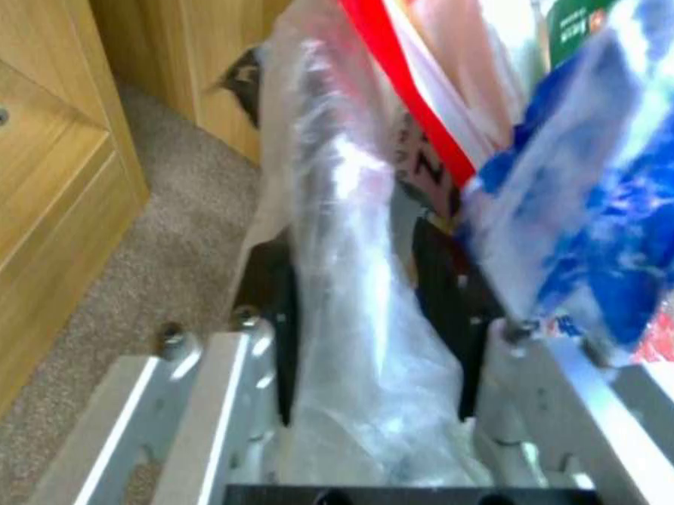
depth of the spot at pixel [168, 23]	335 millimeters
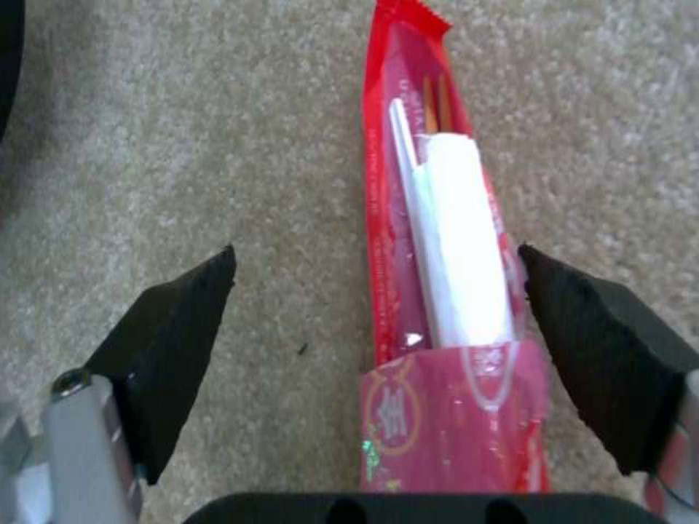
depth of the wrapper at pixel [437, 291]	107 millimeters
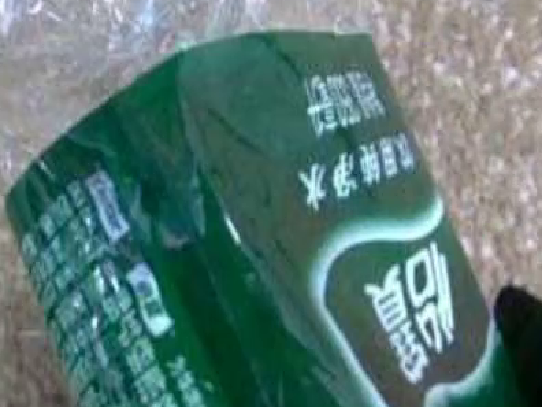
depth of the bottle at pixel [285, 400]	83 millimeters
